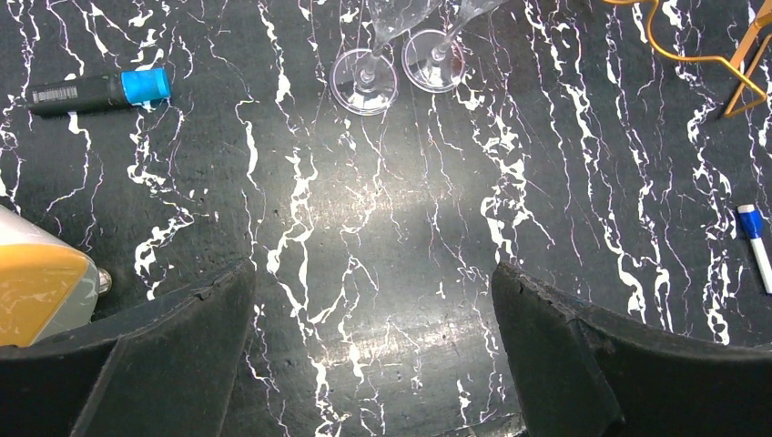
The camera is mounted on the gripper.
If the image were cropped to keep only x >= width / 2, would the blue cap at (146,84) be cut out? Return JSON. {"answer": "yes"}
Relative to the gripper in the camera image, which side does the blue cap at (146,84) leave unoccupied, left or right? Return JSON. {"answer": "right"}
